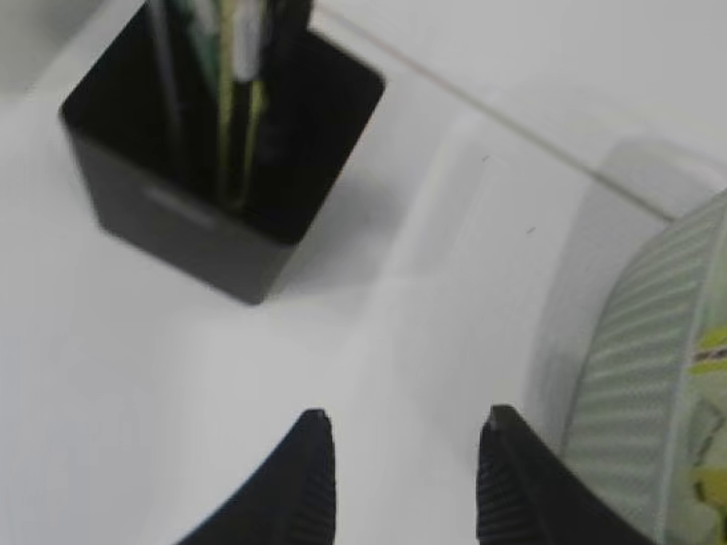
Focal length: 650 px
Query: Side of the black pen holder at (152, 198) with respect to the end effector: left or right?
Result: left
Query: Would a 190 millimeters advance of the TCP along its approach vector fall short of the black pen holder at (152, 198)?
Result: no
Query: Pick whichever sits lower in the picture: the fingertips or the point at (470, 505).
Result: the point at (470, 505)
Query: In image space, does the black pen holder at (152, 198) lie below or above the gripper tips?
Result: above
